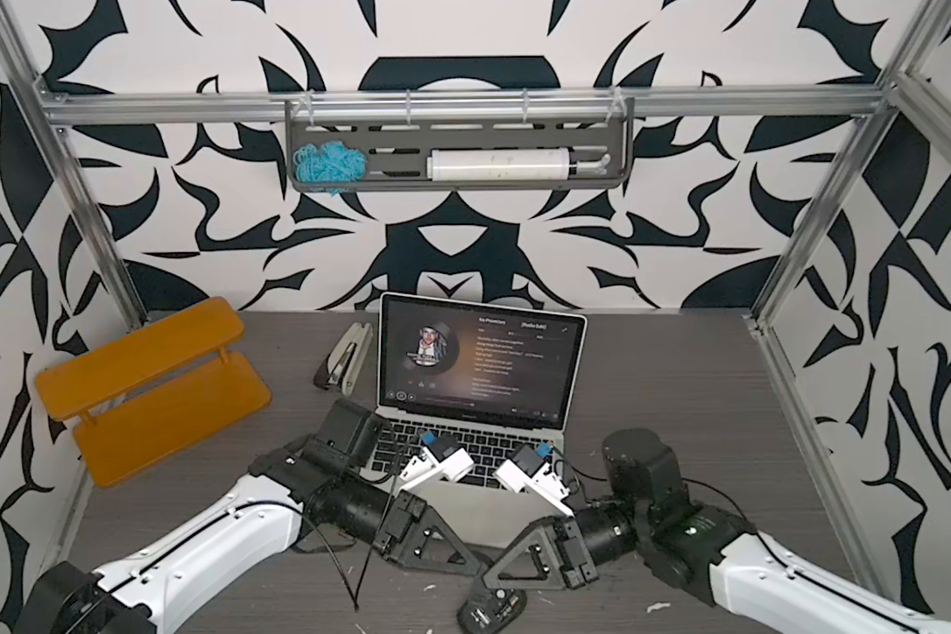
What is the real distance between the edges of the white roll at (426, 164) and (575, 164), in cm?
20.4
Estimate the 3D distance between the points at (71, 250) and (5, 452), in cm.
34.7
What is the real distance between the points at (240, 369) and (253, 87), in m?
0.448
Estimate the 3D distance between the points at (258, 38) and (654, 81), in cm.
54.8
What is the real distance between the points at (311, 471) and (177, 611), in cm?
19.3
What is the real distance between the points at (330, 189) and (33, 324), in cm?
47.5
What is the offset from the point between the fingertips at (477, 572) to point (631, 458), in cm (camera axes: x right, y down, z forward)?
14.2, -12.0, -4.1
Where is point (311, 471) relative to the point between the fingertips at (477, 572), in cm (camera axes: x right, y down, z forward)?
-16.2, -10.7, -3.6
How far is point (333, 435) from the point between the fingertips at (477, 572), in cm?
20.1
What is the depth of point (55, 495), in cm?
101.0
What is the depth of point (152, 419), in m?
1.058
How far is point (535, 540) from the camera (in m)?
0.659
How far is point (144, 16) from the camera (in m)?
0.859
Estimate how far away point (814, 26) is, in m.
0.882
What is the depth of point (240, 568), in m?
0.535
